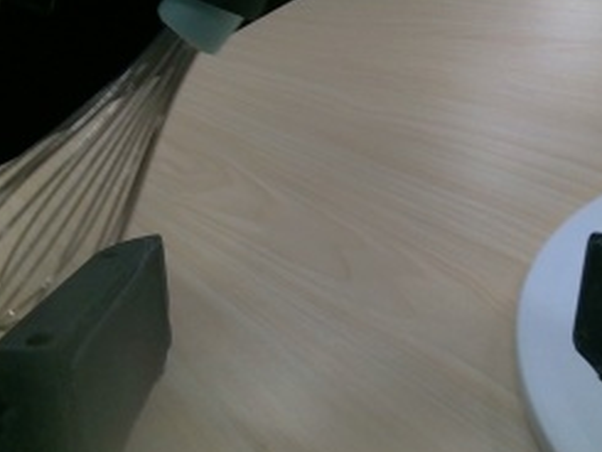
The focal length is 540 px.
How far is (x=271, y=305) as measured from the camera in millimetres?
267

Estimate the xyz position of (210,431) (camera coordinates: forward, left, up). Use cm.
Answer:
(22.3, 3.8, -8.5)

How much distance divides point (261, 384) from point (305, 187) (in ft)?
0.457

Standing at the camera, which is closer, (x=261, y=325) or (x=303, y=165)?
(x=261, y=325)

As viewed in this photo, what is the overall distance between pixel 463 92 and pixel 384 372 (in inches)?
9.15

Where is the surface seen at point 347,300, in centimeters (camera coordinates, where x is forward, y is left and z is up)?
(25.6, -2.3, -3.6)

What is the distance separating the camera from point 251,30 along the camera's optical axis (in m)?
0.583

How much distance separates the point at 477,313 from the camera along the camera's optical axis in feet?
0.753

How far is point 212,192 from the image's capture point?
0.359m

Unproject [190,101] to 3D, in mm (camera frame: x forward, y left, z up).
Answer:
(490, 100, 113)

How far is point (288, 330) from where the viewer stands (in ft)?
0.826

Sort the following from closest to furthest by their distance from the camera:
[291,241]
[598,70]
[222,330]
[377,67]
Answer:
[222,330], [291,241], [598,70], [377,67]

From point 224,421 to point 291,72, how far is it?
335 millimetres

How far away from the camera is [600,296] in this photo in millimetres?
88

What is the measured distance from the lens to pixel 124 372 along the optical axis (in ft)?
0.260

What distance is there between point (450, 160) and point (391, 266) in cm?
9.1

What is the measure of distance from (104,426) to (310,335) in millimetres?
177

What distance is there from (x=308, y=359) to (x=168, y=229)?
0.487 feet

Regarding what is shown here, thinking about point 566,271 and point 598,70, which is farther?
point 598,70

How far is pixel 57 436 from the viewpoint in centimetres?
6.7

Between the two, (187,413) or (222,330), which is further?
(222,330)

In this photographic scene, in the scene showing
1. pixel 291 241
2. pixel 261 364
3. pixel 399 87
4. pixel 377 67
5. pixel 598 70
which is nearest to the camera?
pixel 261 364

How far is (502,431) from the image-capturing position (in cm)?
18.9
